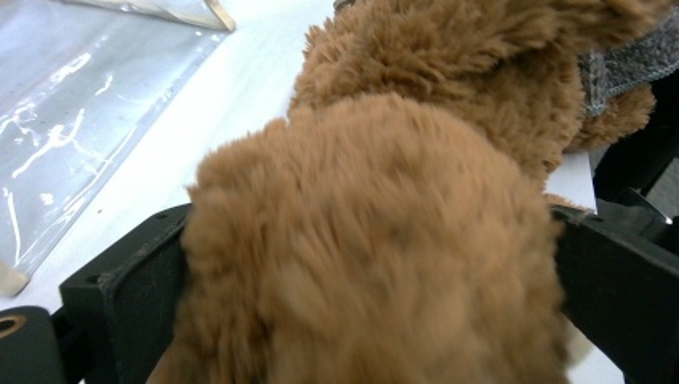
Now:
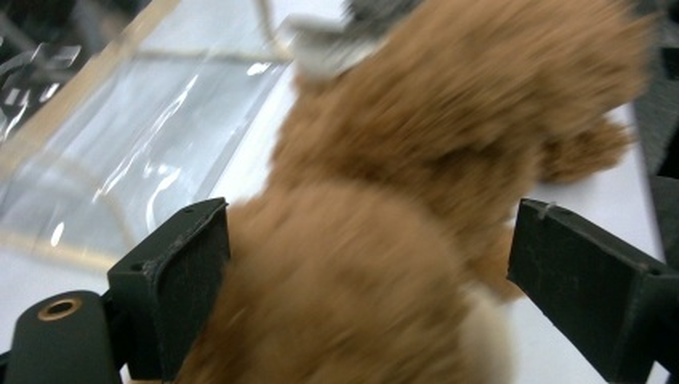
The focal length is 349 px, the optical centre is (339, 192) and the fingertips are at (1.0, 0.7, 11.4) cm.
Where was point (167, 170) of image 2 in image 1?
[58, 137]
